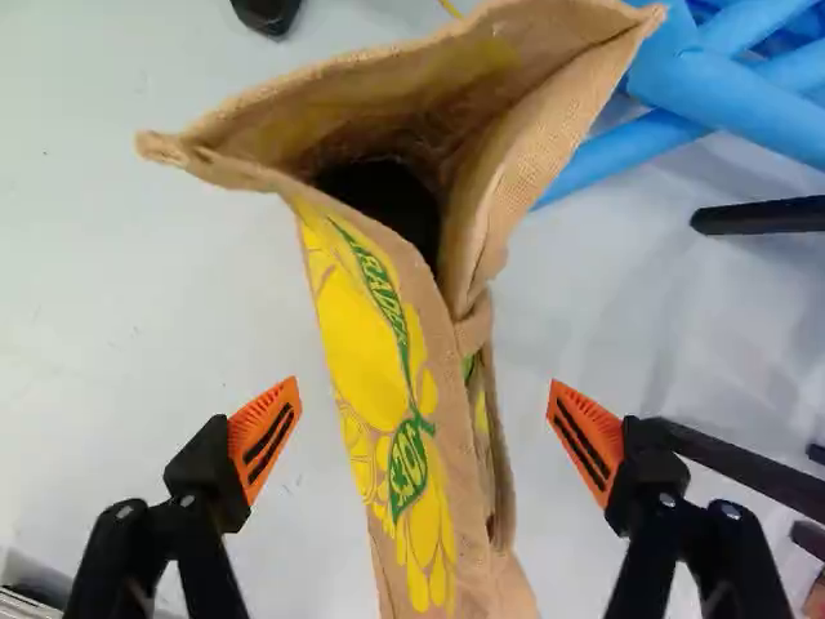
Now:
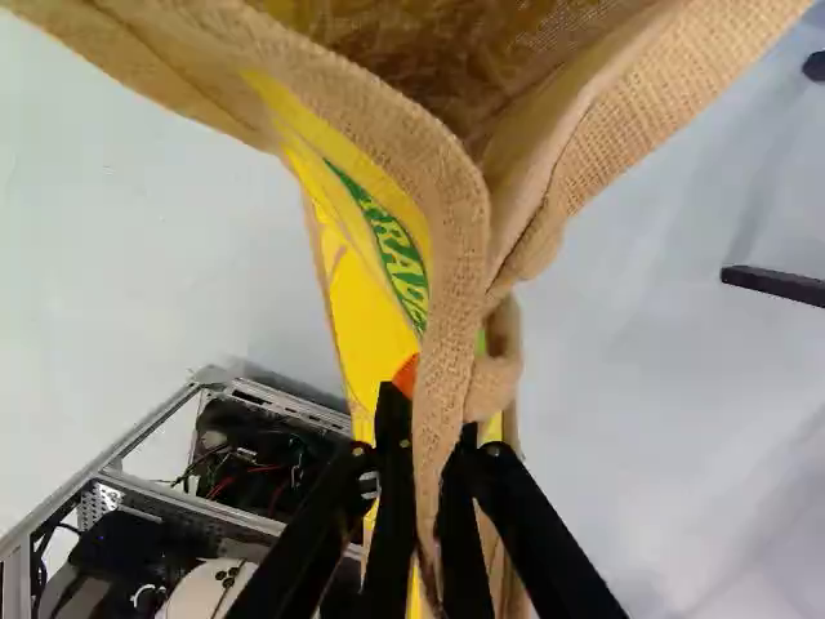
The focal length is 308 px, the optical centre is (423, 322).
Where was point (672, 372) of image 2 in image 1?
[603, 542]
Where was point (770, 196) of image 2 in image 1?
[674, 345]
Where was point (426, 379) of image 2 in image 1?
moved
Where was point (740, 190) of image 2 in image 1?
[644, 338]
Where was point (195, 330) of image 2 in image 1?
out of view
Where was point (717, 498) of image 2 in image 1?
out of view
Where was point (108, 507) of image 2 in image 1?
out of view
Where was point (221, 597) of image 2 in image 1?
out of view
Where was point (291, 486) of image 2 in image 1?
out of view
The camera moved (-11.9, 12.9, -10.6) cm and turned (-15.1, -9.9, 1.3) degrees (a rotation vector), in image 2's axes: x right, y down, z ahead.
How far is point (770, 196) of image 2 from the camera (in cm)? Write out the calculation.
Same point in image 1: (674, 345)
Lens distortion: too large to triangulate
Depth: about 53.4 cm
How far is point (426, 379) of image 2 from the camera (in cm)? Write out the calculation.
Same point in image 1: it moved, so can't triangulate
Depth: about 8.0 cm
